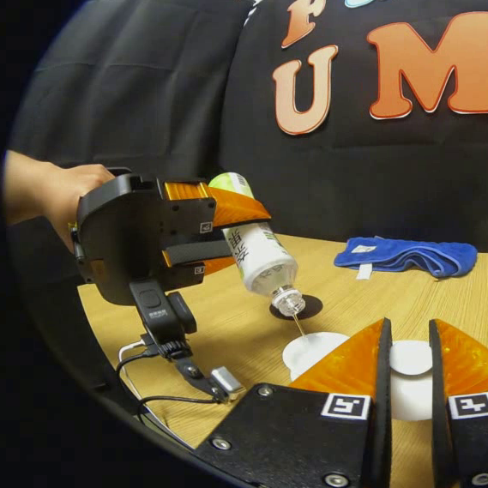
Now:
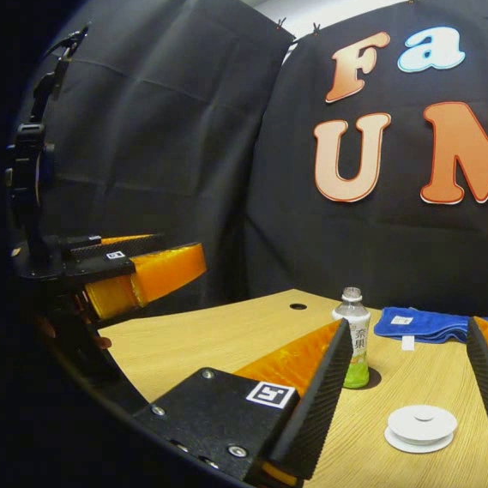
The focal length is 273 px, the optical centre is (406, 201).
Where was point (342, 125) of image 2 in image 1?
[296, 64]
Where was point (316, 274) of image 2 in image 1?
[285, 212]
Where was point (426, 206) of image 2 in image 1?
[377, 123]
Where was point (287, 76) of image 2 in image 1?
[248, 35]
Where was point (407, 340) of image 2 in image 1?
[365, 268]
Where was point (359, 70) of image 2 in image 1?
[310, 15]
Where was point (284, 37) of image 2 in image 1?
[243, 2]
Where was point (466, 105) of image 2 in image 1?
[407, 24]
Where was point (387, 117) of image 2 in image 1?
[334, 47]
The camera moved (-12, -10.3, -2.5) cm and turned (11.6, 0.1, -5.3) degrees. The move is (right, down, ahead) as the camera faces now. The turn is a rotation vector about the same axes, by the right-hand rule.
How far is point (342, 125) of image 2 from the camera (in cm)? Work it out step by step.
In image 1: (296, 64)
Lens distortion: too large to triangulate
Estimated depth ≈ 92.0 cm
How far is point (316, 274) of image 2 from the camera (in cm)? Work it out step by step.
In image 1: (285, 212)
Lens distortion: too large to triangulate
Estimated depth ≈ 87.7 cm
